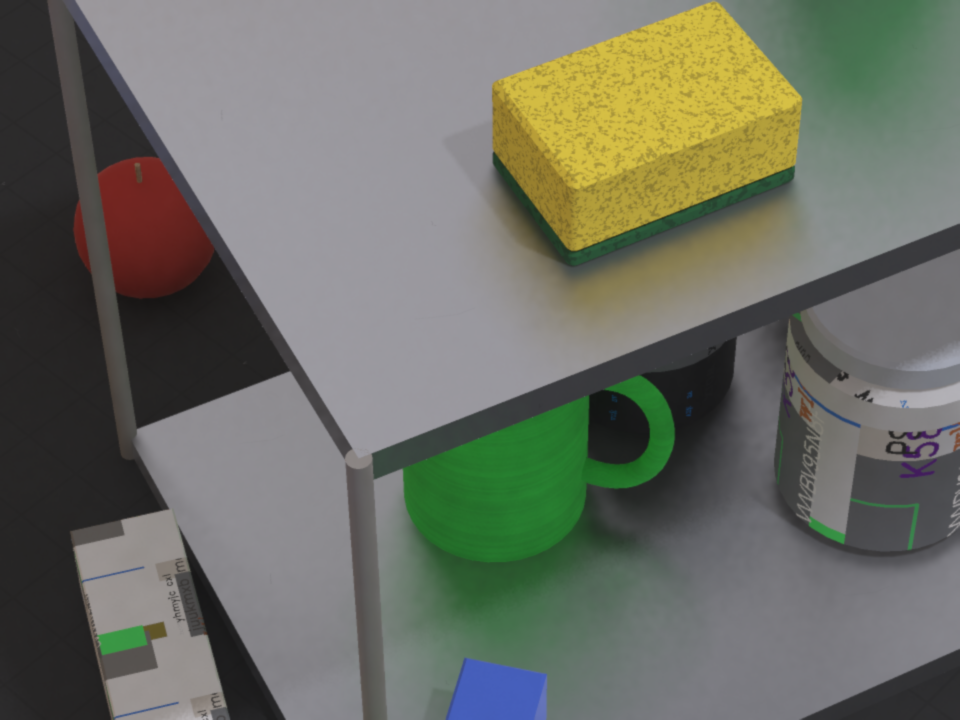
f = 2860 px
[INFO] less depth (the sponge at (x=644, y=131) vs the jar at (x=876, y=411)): sponge
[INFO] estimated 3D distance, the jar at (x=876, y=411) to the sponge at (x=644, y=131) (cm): 24
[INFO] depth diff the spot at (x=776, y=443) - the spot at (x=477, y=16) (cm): 19
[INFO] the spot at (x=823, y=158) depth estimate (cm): 97
